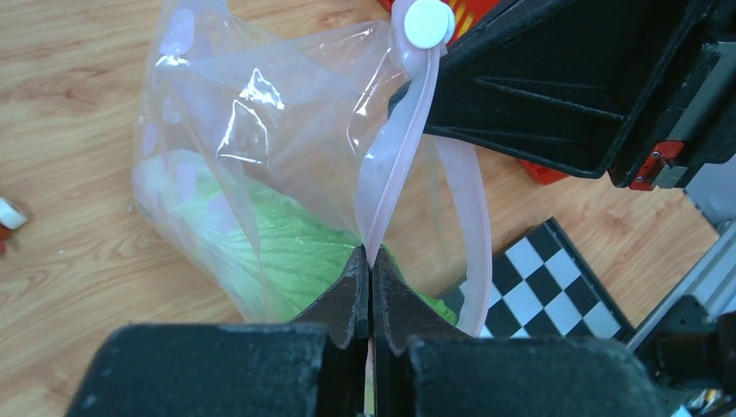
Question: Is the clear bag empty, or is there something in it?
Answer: Something leafy and green is inside

Question: which is nearer, the surface at (216, 293) or the white slider at (428, 22)
Answer: That would be the white slider at (428, 22).

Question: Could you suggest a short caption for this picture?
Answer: Robot gripper handling a clear plastic bag

Question: Could you work out the distance between the surface at (630, 102) and the white slider at (428, 22)?
Answer: They're about 2.7 inches apart.

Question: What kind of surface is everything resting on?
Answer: It looks like a light brown wood-grain surface.

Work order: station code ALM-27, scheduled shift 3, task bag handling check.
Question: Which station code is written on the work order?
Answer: The station code on the work order is ALM-27.

